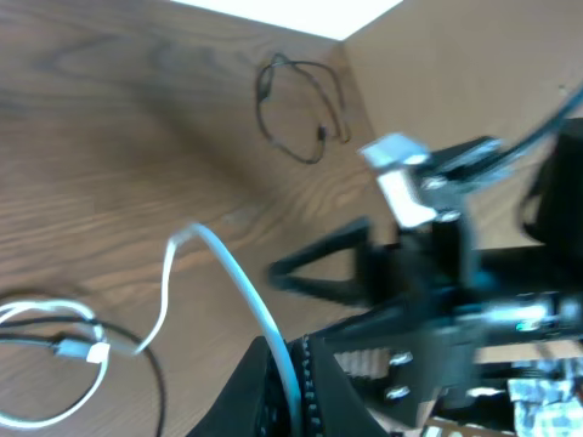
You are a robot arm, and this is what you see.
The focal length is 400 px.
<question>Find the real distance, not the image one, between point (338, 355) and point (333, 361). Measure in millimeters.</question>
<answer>104 mm</answer>
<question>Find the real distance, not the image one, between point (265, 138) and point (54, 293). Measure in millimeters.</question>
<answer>370 mm</answer>
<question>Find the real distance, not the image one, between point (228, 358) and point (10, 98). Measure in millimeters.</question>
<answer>339 mm</answer>
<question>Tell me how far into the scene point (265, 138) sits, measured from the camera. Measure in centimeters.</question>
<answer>60.9 cm</answer>
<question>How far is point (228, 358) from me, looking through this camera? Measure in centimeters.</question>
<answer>45.2 cm</answer>
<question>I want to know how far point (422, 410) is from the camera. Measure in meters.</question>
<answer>0.179 m</answer>
